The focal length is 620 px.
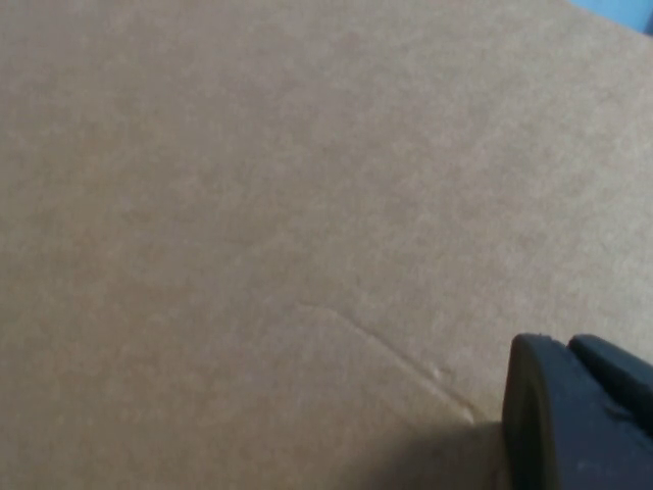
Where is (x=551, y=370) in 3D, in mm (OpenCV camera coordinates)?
(37, 19, 101)

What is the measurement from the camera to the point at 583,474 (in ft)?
0.241

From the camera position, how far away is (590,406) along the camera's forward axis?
0.090m

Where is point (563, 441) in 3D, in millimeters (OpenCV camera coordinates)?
(32, 24, 81)

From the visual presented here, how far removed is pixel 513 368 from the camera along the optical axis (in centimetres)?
11.3

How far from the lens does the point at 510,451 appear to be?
115 mm

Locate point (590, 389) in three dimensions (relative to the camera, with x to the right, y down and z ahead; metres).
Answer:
(0.041, 0.021, 0.095)

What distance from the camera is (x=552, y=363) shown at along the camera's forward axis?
0.338ft

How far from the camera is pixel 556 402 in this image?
90 millimetres

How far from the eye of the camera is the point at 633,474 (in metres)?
0.073

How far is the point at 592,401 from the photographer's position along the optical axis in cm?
9.1

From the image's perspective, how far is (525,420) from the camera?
104 mm
